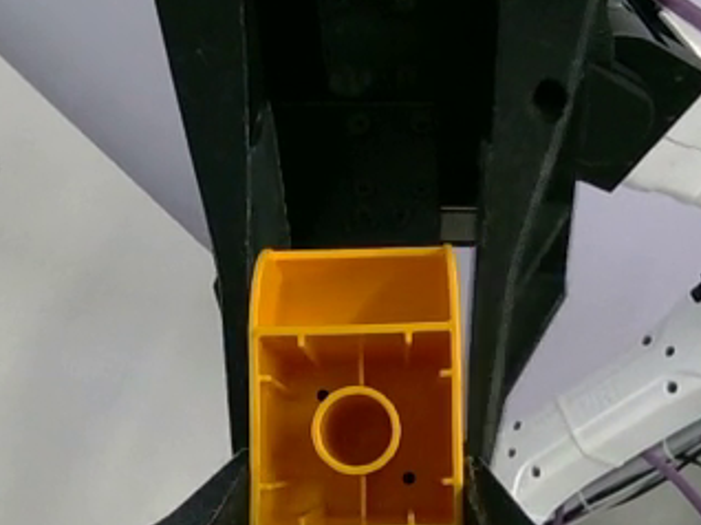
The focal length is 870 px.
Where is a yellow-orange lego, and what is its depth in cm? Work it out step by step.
Pixel: (358, 349)
Endpoints: (253, 439), (462, 437)
Apparent size = sqrt((462 - 253)^2 + (439 - 437)^2) = 209 px
Real size ≈ 3.1 cm
Distance from the camera = focal length * real size / apparent size = 870 * 3.1 / 209 = 12.9 cm
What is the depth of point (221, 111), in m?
0.178
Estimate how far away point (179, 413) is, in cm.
62.5
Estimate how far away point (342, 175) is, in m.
0.218
